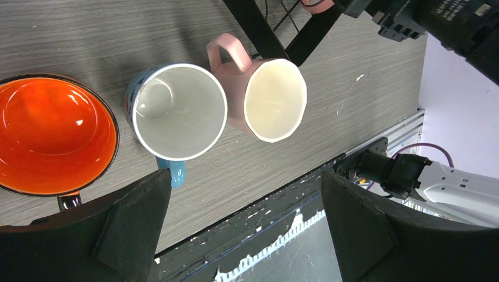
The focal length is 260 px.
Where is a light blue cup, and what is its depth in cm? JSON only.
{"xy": [175, 102], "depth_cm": 29.4}
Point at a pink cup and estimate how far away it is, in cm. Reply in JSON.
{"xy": [264, 85], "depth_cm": 27.5}
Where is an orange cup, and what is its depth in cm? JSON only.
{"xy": [59, 133], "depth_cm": 24.4}
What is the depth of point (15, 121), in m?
0.223
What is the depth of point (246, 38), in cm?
34.2
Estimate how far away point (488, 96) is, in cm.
60.2
